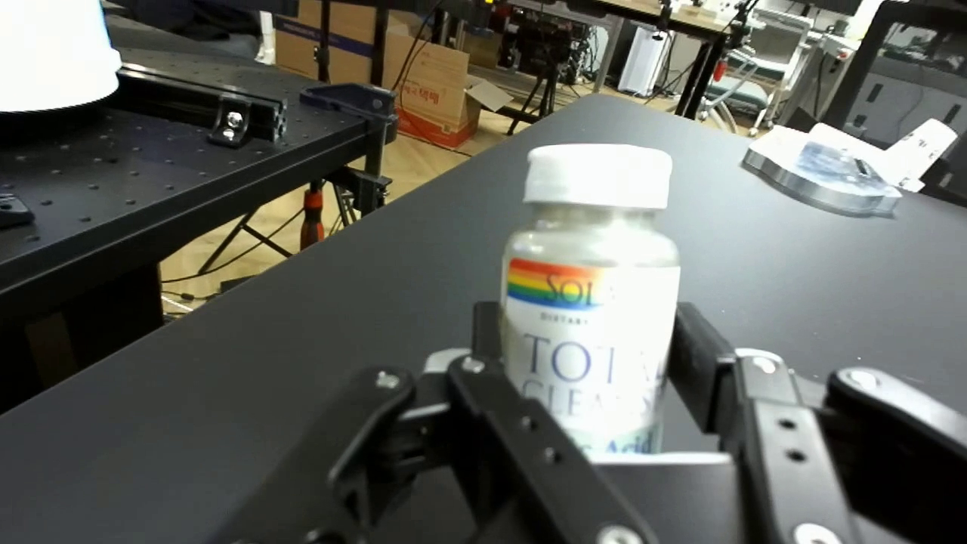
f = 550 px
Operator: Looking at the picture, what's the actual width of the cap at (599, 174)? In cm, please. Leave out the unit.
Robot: 1.5
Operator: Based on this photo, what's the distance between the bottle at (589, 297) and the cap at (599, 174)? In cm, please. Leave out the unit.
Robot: 3.1
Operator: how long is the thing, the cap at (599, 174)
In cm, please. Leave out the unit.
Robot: 3.7
